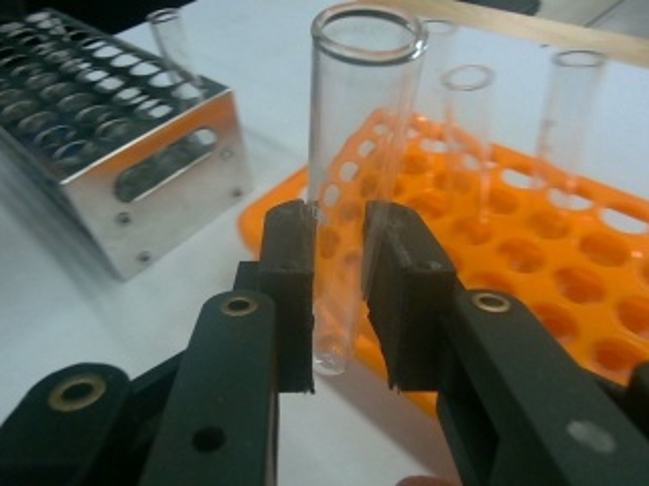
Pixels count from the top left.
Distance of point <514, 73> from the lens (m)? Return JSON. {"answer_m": 0.365}
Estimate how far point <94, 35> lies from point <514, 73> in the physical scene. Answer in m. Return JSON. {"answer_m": 0.324}
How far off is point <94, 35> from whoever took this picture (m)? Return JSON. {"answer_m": 0.304}
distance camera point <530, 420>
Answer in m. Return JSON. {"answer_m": 0.051}
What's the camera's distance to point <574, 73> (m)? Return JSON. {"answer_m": 0.143}
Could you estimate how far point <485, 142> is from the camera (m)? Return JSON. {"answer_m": 0.154}
